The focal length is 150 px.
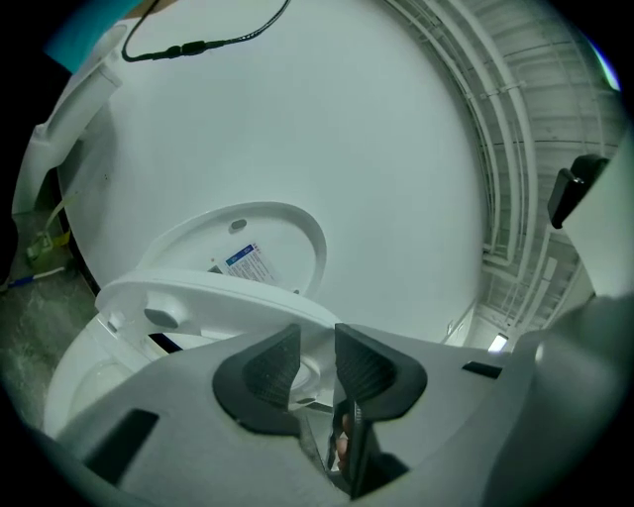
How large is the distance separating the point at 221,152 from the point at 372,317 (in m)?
0.812

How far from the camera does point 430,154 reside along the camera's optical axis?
0.563 metres

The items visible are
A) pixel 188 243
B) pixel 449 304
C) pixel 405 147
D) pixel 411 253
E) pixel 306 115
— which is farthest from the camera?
pixel 449 304

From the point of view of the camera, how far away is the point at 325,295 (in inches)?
19.86

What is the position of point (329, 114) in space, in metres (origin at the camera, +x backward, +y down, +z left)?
(-0.373, -0.429, -0.036)

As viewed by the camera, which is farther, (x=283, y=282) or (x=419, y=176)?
(x=419, y=176)

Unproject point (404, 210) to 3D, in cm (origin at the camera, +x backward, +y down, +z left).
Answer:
(-56.3, -16.8, -36.1)

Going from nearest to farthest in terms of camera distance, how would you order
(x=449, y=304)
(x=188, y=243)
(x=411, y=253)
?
(x=188, y=243) → (x=411, y=253) → (x=449, y=304)

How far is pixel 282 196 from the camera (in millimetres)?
385

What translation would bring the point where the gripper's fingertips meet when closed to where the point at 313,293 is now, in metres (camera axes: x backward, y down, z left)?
(-0.345, 0.081, 0.022)

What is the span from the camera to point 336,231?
468 mm

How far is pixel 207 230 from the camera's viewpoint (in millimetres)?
294

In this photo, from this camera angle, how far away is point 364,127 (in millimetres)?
420

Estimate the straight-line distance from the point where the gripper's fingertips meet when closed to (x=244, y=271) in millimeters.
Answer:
310

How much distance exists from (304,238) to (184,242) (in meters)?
0.304

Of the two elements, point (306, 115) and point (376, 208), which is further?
point (376, 208)

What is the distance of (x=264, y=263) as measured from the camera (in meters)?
0.377

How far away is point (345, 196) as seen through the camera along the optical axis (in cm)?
45.4

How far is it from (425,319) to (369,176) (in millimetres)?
1014

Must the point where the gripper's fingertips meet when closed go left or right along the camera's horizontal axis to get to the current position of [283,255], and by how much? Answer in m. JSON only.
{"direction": "left", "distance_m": 0.101}

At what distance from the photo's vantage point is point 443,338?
1.189 m

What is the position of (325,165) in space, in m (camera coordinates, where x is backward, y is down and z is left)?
(-0.410, -0.253, -0.022)

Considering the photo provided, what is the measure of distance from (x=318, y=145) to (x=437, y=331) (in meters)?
1.630

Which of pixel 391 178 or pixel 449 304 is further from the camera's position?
pixel 449 304

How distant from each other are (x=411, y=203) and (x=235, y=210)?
25.94 inches

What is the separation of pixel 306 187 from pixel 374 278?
42.8cm

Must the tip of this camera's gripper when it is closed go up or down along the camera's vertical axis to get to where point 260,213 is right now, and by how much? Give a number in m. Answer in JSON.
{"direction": "up", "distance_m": 0.146}
